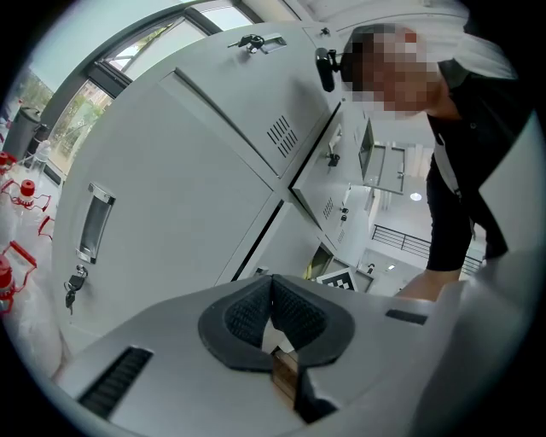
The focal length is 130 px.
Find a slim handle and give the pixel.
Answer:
[95, 223]

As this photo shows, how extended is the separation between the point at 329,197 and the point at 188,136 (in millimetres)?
413

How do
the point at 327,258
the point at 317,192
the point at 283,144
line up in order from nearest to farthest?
the point at 283,144
the point at 317,192
the point at 327,258

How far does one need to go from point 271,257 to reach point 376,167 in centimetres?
94.4

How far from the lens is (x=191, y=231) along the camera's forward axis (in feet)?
0.57

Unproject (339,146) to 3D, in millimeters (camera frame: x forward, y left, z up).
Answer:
(374, -230, 236)

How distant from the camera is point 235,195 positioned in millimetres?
211

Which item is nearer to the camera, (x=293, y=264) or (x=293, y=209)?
(x=293, y=209)

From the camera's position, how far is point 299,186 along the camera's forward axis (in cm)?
27.3

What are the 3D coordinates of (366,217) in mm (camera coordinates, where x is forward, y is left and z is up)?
(759, -640, -8)

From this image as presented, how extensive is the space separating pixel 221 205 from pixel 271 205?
10.8cm

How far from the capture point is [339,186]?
17.86 inches

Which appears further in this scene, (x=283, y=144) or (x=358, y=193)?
(x=358, y=193)

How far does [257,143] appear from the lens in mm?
209

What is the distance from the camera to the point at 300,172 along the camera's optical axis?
0.991 feet

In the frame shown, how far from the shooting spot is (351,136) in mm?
440

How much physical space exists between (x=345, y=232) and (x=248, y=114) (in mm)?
708

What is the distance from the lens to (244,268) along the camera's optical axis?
25.3 centimetres
